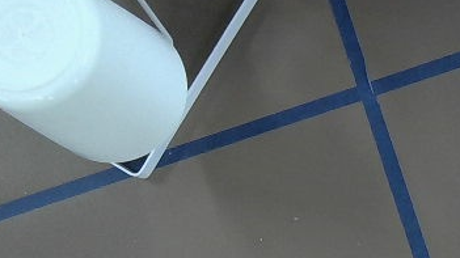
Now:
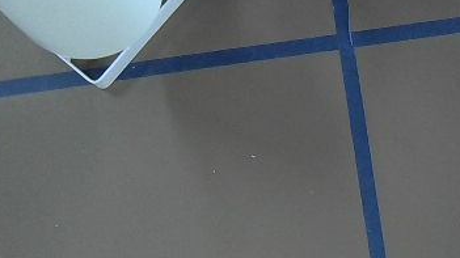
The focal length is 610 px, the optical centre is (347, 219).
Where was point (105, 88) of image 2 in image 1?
[146, 178]
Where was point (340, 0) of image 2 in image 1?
[354, 53]
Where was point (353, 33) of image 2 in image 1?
[372, 82]
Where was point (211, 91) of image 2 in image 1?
[246, 162]
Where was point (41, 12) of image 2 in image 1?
[78, 130]
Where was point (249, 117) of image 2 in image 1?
[286, 181]
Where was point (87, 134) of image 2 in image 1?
[136, 224]
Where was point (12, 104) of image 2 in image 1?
[64, 207]
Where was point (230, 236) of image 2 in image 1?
out of view
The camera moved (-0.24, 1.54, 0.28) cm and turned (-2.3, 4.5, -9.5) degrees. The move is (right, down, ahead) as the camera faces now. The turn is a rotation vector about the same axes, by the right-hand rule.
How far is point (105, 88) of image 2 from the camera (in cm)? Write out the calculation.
Match in image 1: (146, 178)
Lens distortion: small
Without the rotation = (146, 178) rotated by (2.3, -4.5, 9.5) degrees = (103, 114)
Disparity in y = 114 - 88 = 26 px
Pixels from centre = 114 - 219 = -105 px
Depth = (focal length * move down - pixels from centre * move ahead) / disparity = (610 * 1.54 - (-105) * 0.28) / 26 = (939.4 - (-29.4)) / 26 = 968.8 / 26 = 37.3 cm
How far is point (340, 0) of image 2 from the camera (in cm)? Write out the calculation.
Match in image 1: (354, 53)
Lens distortion: small
Without the rotation = (354, 53) rotated by (2.3, -4.5, 9.5) degrees = (336, 26)
Disparity in y = 26 - 0 = 26 px
Pixels from centre = 26 - 219 = -193 px
Depth = (focal length * move down - pixels from centre * move ahead) / disparity = (610 * 1.54 - (-193) * 0.28) / 26 = (939.4 - (-54.04)) / 26 = 993.44 / 26 = 38.2 cm
